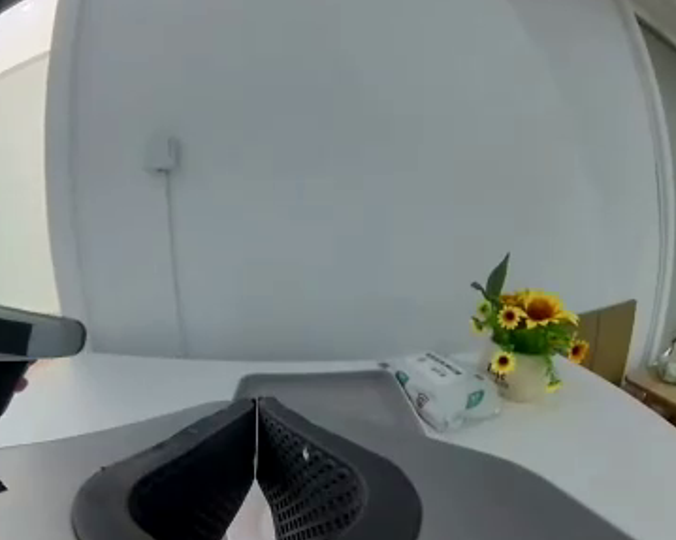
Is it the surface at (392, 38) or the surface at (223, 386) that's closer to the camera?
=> The surface at (223, 386)
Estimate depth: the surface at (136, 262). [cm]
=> 59.3 centimetres
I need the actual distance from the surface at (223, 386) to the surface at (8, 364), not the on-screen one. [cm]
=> 42.6 centimetres
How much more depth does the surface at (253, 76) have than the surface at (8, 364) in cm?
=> 50.5 centimetres
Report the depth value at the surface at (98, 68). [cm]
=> 49.3 centimetres
